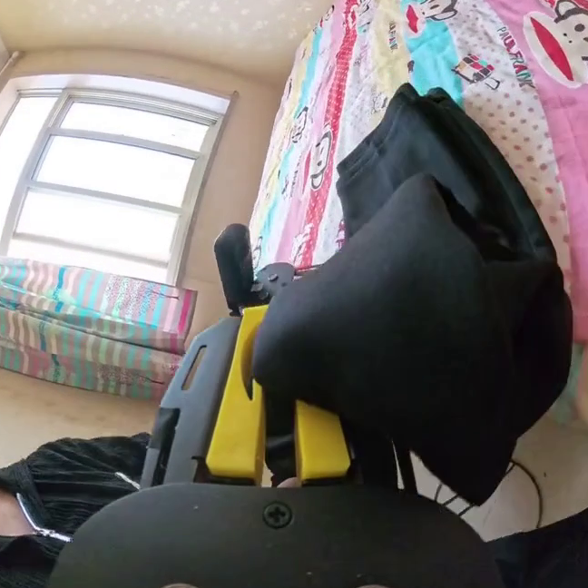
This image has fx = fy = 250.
Q1. Assess if the spot at (176, 346) is at a larger distance from the camera than the spot at (109, 221).
(a) Yes
(b) No
A1. (b) No

Q2. Assess if the spot at (53, 320) is at a larger distance from the camera than the spot at (363, 527).
(a) Yes
(b) No
A2. (a) Yes

Q3. Assess if the spot at (122, 291) is at a larger distance from the camera than the spot at (325, 112).
(a) Yes
(b) No
A3. (a) Yes

Q4. Quick one: depth of the spot at (101, 308)?
(a) 85.1 inches
(b) 177.5 inches
(c) 40.8 inches
(d) 370.4 inches
A4. (c) 40.8 inches

